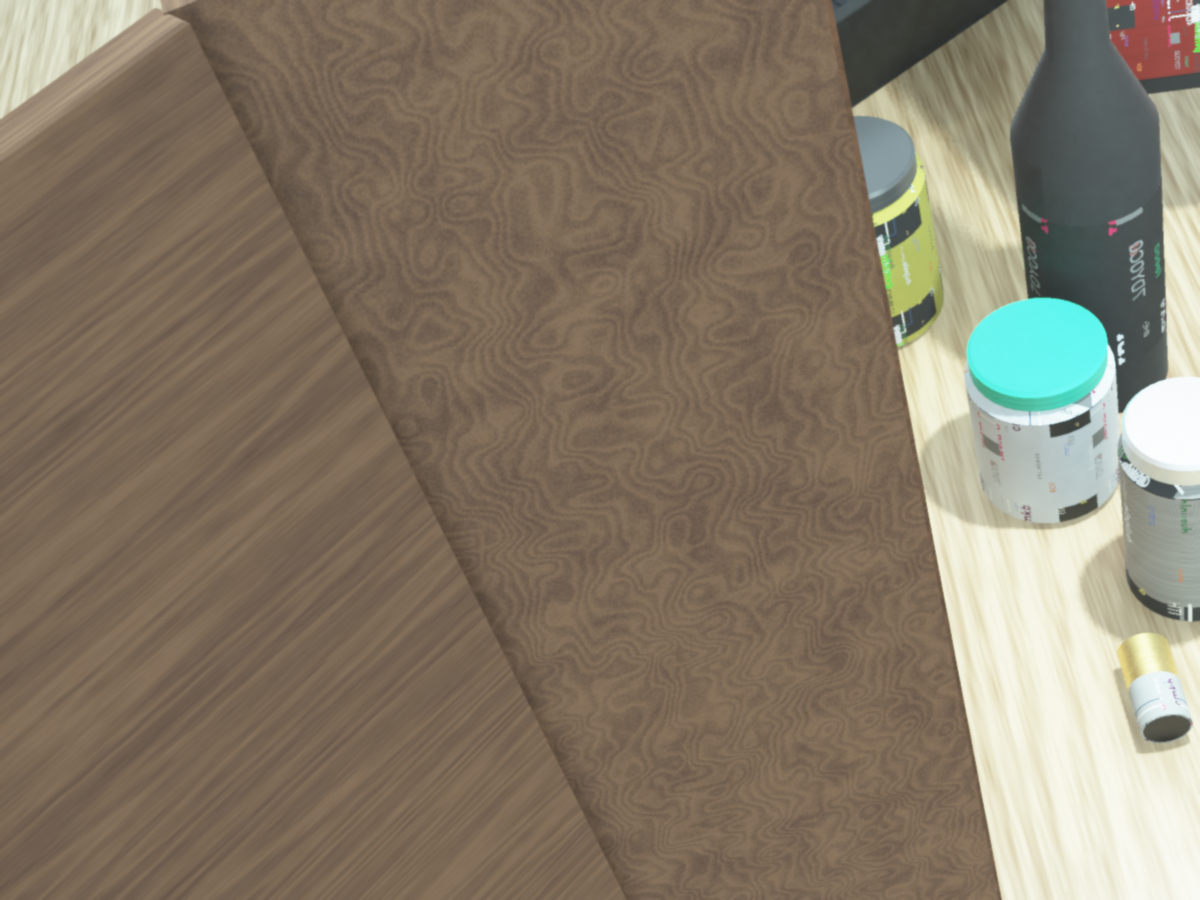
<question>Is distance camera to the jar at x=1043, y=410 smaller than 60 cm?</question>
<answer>no</answer>
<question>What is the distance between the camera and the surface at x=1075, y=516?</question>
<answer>about 101.8 cm</answer>
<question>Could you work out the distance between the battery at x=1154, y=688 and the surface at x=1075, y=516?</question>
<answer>about 13.3 cm</answer>
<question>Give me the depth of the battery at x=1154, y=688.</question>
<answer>about 91.4 cm</answer>
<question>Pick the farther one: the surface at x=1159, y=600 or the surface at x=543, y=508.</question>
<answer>the surface at x=1159, y=600</answer>
